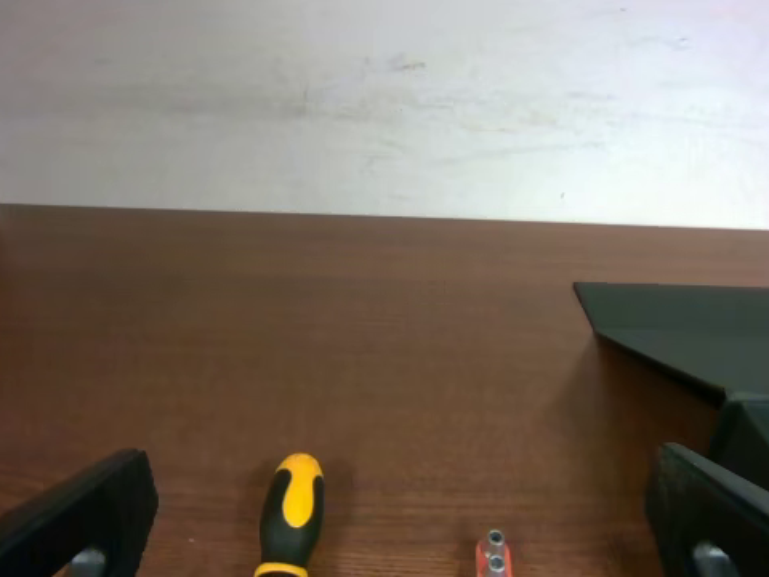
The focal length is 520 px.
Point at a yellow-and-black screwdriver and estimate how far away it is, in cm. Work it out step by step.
Pixel: (293, 505)
Opposite edges: (263, 512), (320, 520)
Span in pixels = sqrt((320 - 263)**2 + (520 - 512)**2) = 58 px
Real span ~ 2.7 cm
Depth = focal length * real span / span in pixels = 520 * 2.7 / 58 = 24.2 cm
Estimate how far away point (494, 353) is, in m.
0.40
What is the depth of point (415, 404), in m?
0.35
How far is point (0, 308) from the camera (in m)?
0.45
